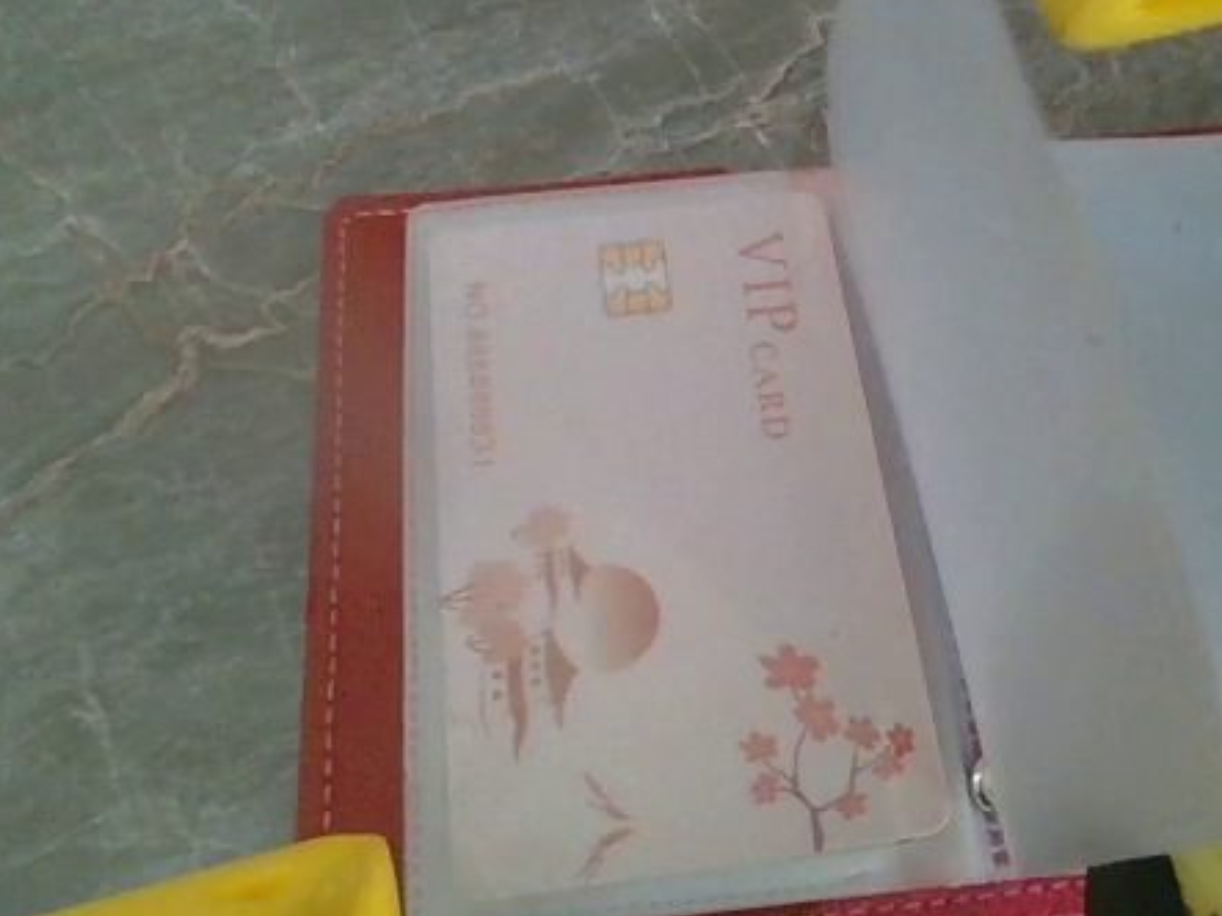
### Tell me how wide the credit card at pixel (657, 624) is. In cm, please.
Around 5.5 cm across.

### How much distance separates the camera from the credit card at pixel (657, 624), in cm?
About 12.6 cm from the camera.

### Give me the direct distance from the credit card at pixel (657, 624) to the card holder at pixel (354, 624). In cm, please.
It's about 3.7 cm.

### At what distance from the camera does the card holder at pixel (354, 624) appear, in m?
About 0.131 m from the camera.

